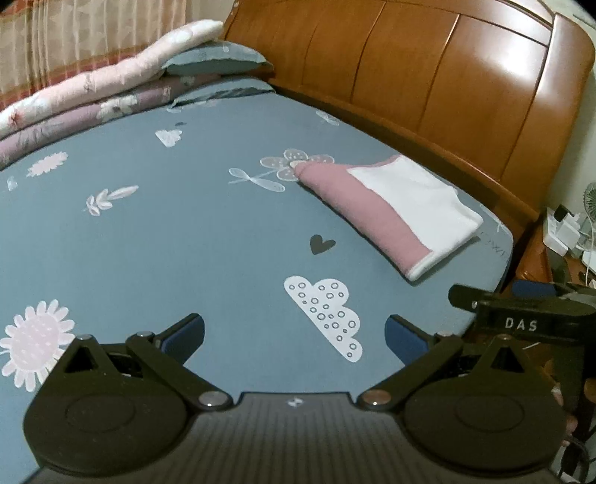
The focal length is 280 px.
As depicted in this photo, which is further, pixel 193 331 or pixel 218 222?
pixel 218 222

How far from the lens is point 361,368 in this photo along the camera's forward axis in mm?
283

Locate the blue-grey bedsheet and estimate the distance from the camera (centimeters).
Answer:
(167,231), 39.7 centimeters

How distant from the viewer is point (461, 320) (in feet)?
1.089

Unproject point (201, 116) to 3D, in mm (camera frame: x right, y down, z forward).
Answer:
(-298, -430, 776)

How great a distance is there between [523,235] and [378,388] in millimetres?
684

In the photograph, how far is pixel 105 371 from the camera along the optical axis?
6.2 centimetres

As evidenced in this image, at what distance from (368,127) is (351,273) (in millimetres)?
576

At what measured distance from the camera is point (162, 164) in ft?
1.762

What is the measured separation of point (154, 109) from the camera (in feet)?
2.755

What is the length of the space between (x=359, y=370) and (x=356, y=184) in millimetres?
291

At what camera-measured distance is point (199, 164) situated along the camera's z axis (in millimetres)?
552

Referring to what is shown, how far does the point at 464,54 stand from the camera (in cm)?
46.2

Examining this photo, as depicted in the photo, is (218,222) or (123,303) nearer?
(123,303)

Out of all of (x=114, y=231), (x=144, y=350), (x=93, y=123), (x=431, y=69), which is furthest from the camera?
(x=93, y=123)

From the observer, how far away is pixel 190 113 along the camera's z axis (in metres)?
0.796

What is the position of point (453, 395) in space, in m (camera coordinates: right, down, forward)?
(0.039, 0.036, 0.053)

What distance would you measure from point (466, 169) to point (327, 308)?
51.5cm
